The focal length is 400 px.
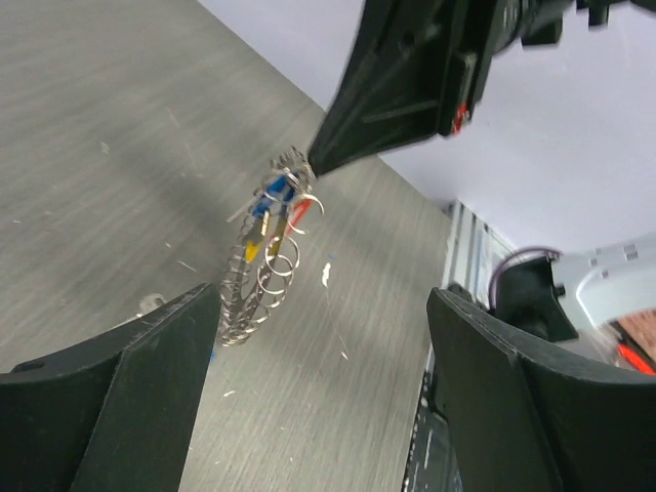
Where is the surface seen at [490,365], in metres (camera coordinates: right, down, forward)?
(0.037, 0.027, 0.092)

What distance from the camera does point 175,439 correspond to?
106 mm

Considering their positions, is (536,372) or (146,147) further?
(146,147)

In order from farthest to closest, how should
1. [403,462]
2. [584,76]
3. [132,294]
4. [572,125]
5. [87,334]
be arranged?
[572,125], [584,76], [403,462], [132,294], [87,334]

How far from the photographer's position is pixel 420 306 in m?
0.502

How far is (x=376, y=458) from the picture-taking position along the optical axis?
1.163 feet

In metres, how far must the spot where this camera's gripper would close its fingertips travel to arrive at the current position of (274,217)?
0.103

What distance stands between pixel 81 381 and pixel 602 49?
2.194ft

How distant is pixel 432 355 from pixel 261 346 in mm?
216

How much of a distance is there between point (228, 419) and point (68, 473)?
0.254m

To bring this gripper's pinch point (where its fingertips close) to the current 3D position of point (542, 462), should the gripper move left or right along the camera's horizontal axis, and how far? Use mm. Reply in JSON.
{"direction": "right", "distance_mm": 41}

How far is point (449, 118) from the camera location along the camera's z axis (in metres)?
0.233

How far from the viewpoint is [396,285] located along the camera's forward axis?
0.498 meters

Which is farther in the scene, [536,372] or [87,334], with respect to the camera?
[87,334]

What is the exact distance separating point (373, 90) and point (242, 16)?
53.7 centimetres

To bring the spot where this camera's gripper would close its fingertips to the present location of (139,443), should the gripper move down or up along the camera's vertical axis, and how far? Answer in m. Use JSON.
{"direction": "down", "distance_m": 0.025}

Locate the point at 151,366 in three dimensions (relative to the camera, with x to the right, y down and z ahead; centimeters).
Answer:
(-4.0, 2.7, 9.1)

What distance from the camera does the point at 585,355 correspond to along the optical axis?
67.9 cm

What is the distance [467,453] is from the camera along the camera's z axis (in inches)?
4.19

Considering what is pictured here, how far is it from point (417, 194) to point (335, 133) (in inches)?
18.07

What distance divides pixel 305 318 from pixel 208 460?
0.153 meters

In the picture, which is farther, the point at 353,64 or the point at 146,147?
the point at 146,147

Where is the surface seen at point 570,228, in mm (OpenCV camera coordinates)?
(418, -34, 688)

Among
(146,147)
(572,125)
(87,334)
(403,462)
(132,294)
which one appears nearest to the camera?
(87,334)

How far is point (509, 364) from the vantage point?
0.082 m

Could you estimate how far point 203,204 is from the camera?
39.7 centimetres

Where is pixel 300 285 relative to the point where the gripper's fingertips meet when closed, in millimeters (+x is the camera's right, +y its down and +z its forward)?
(-26, 22, 263)
